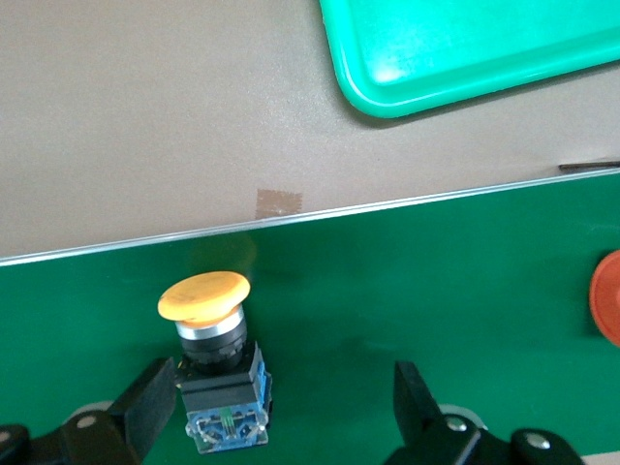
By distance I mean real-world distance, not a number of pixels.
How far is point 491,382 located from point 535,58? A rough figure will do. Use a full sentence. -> The distance from point 491,382 to point 535,58 is 19 cm.
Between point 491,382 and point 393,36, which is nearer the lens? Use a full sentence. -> Between point 491,382 and point 393,36, the nearer to the camera turns out to be point 491,382.
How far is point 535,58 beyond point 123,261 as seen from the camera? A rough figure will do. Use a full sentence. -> Subtracting the depth of point 123,261 from that of point 535,58 gives 4 cm.
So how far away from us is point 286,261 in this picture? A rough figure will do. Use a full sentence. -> Point 286,261 has a depth from the camera of 18 cm.
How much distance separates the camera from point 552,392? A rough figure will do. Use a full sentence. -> Point 552,392 appears at a camera distance of 19 cm.
